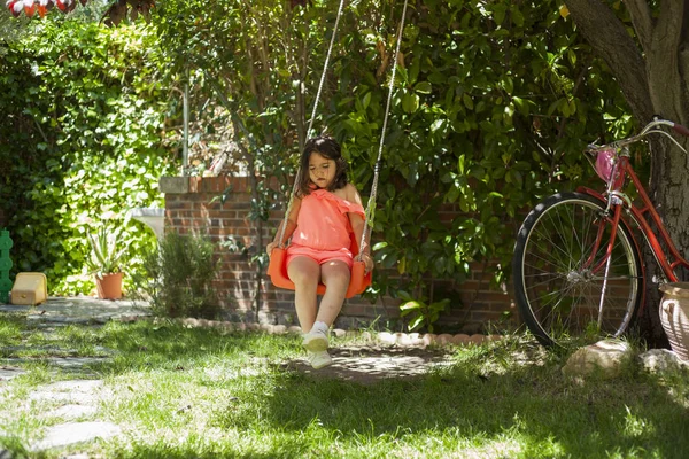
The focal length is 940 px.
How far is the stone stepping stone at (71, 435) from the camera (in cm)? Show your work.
Edges: (32, 446), (121, 429)
Real size ~ 29.6 cm
Size in the image = sqrt((121 - 32)**2 + (446 - 429)**2) = 91 px
Depth = focal length * real size / size in the image = 940 * 29.6 / 91 = 305.8 cm
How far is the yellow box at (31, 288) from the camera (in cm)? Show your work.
Edges: (10, 291), (47, 291)
Real size ~ 28.5 cm
Size in the image = 47 - 10 = 37 px
Depth = focal length * real size / size in the image = 940 * 28.5 / 37 = 724.1 cm
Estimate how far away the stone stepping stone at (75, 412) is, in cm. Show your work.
Edges: (47, 413), (95, 412)
Real size ~ 17.2 cm
Size in the image = sqrt((95 - 47)**2 + (413 - 412)**2) = 48 px
Depth = focal length * real size / size in the image = 940 * 17.2 / 48 = 336.8 cm
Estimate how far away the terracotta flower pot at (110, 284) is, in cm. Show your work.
Edges: (111, 272), (111, 300)
Real size ~ 23.2 cm
Size in the image = 300 - 272 = 28 px
Depth = focal length * real size / size in the image = 940 * 23.2 / 28 = 778.9 cm
